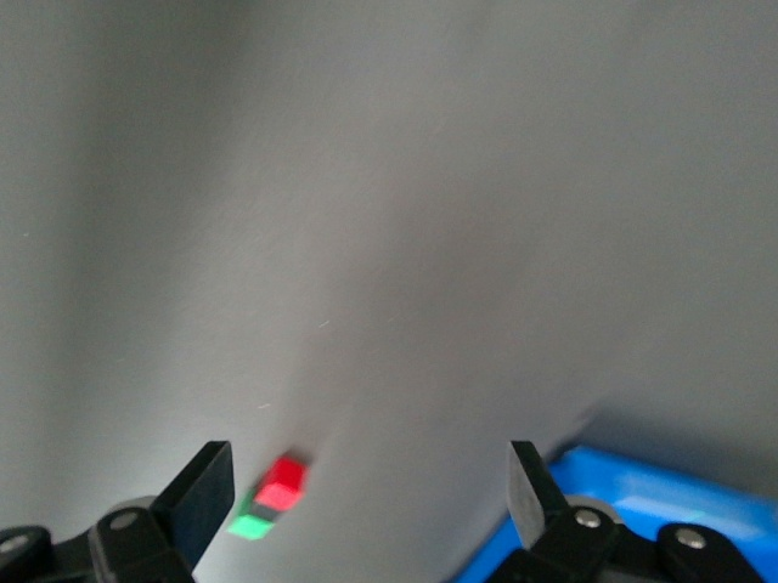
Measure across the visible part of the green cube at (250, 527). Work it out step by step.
Real span: about 3.9 cm
Opposite edges: (234, 521), (266, 533)
Apparent span = sqrt((266 - 234)^2 + (533 - 521)^2) = 34 px
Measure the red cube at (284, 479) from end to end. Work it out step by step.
Real span: about 5.6 cm
Opposite edges: (273, 509), (292, 459)
Apparent span = sqrt((292 - 273)^2 + (509 - 459)^2) = 53 px
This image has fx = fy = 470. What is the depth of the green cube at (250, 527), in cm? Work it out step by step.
Distance from the camera = focal length * real span / apparent span = 470 * 3.9 / 34 = 53.9 cm
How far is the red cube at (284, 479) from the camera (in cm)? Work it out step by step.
Distance from the camera = focal length * real span / apparent span = 470 * 5.6 / 53 = 49.7 cm
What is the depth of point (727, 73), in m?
0.318
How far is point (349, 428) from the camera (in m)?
0.496
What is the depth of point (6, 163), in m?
0.347
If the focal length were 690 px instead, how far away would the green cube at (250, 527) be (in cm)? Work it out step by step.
Distance from the camera = focal length * real span / apparent span = 690 * 3.9 / 34 = 79.1 cm
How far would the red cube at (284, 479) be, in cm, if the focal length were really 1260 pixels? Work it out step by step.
Distance from the camera = focal length * real span / apparent span = 1260 * 5.6 / 53 = 133.1 cm
